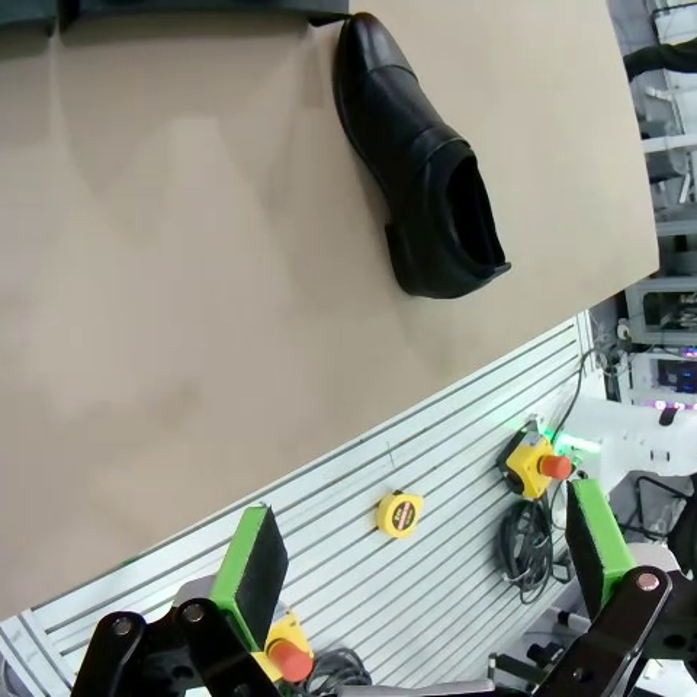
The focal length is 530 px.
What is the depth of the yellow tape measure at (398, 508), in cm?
69.9
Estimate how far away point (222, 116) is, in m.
0.360
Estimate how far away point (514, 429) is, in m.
0.851
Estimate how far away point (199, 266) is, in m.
0.360
